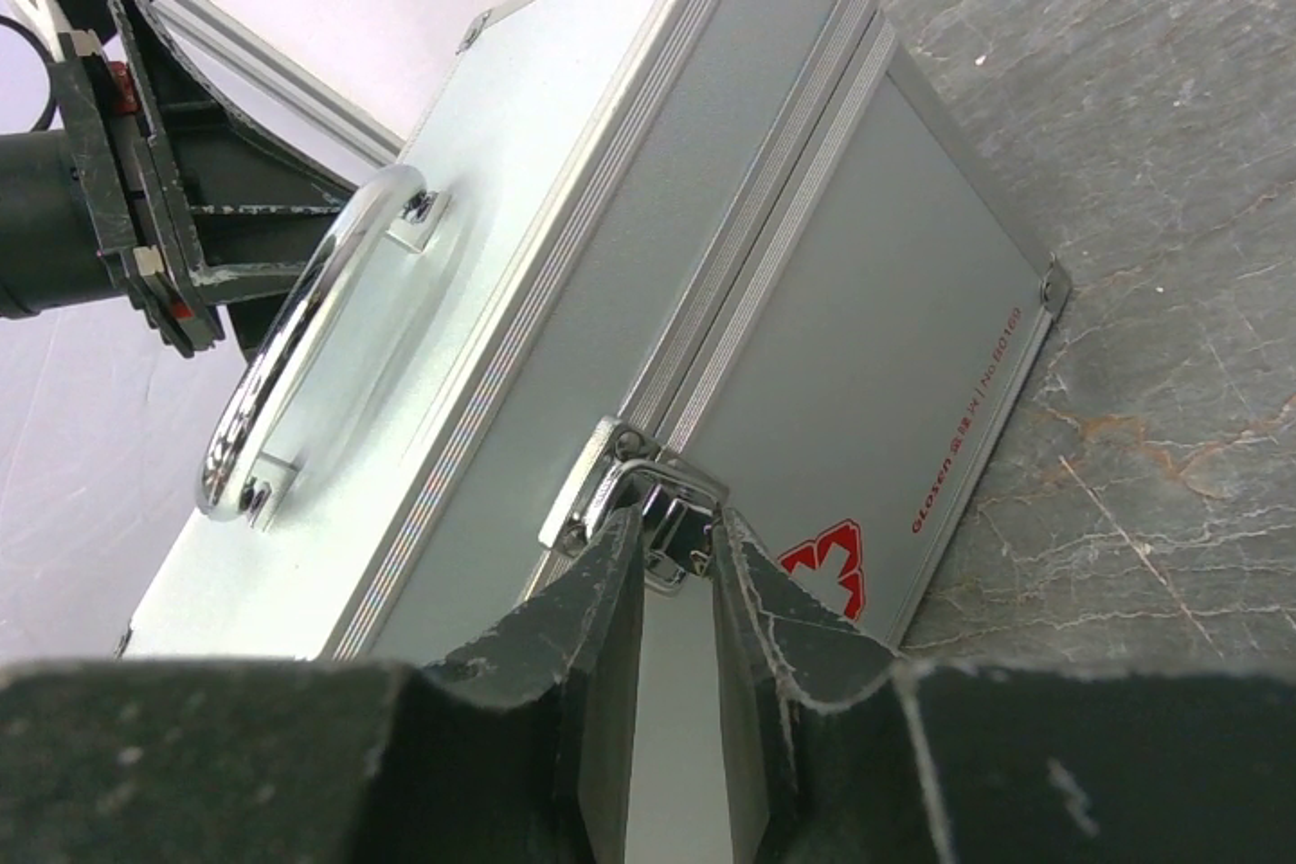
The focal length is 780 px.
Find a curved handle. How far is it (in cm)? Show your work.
Pixel: (393, 198)
Edges: (215, 518), (408, 165)
Size in pixels = √((408 - 215)² + (518 - 165)²) = 402 px
Physical size ≈ 9.1 cm
Distance = focal length × physical size / size in pixels = 780 × 9.1 / 402 = 17.7 cm
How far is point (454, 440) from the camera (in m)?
0.14
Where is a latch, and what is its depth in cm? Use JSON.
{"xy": [632, 472], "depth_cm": 15.2}
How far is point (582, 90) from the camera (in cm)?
15.7
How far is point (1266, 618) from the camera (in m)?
0.17
